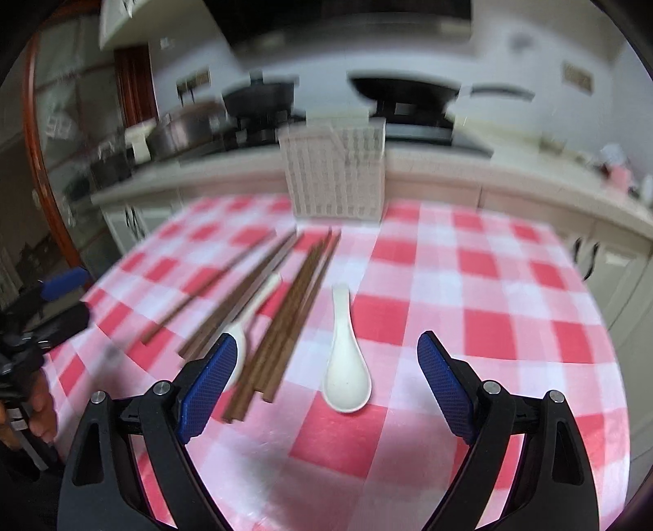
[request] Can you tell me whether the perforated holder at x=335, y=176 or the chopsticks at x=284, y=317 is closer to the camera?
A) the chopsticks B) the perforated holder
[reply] A
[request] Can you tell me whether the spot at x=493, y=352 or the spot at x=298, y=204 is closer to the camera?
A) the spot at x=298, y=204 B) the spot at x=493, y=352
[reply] B
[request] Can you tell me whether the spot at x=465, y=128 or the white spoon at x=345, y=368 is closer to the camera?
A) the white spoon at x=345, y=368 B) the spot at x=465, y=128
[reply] A
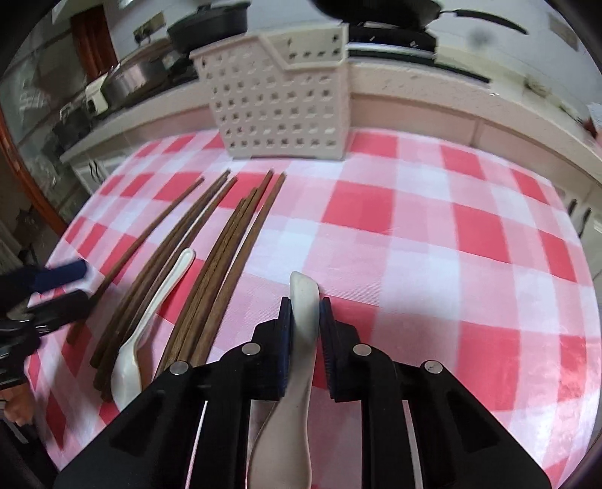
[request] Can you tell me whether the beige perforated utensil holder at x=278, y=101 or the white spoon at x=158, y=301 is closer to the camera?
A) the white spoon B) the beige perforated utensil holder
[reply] A
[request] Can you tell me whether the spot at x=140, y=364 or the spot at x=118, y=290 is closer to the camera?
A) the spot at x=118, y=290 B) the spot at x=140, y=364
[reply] B
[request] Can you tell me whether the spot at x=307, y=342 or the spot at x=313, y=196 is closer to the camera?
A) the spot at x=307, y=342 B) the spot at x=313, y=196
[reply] A
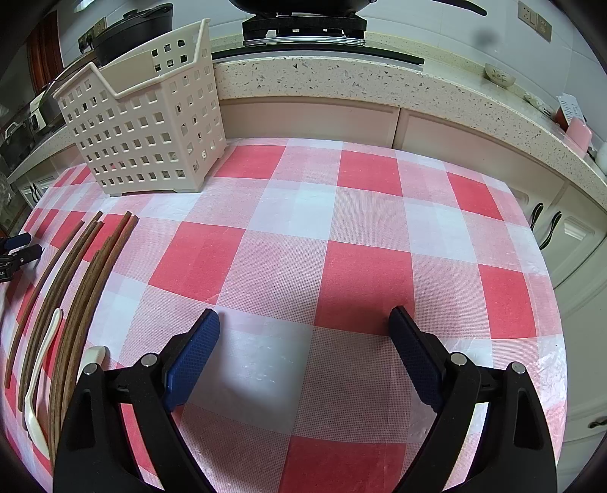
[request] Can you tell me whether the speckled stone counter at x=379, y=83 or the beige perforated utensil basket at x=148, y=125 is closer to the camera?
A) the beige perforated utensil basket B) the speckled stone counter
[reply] A
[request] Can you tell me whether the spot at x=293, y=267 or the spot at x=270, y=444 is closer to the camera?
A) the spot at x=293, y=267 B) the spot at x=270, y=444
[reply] B
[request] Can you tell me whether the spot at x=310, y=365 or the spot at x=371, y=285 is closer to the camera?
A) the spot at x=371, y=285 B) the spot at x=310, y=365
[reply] B
